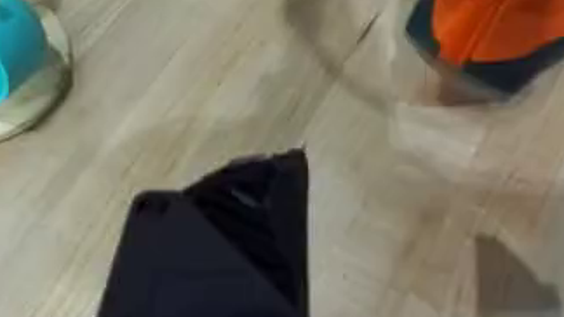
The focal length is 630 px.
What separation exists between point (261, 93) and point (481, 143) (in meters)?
0.13

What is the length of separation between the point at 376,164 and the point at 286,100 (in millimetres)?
64

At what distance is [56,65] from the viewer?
367mm

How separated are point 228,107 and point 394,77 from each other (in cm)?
9.9

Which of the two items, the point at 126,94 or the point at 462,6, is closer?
the point at 462,6

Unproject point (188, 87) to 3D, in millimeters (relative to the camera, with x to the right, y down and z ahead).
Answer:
(-54, -41, 371)

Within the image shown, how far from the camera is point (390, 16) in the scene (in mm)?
389

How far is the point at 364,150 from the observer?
0.35 metres

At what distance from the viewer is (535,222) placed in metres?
0.34

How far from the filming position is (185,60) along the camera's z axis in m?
0.38

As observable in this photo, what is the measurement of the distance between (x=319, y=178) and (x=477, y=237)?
0.09 meters

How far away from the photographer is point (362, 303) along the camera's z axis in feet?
1.06

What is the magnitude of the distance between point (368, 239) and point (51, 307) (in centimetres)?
16.3

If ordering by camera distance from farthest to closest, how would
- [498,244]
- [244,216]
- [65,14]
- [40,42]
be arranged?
[65,14], [498,244], [40,42], [244,216]

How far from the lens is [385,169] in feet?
1.15

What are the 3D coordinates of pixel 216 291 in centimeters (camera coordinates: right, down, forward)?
(-1.2, 2.4, 11.6)

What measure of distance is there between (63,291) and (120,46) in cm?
14.5

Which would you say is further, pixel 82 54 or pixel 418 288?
pixel 82 54

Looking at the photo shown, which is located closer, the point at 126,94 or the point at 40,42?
the point at 40,42

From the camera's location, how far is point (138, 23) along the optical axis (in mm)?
388

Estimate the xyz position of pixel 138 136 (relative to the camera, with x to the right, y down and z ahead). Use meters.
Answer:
(-0.080, -0.012, 0.359)

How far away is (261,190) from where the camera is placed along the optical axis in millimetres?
148

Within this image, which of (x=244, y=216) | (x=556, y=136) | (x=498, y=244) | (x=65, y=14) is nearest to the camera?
(x=244, y=216)
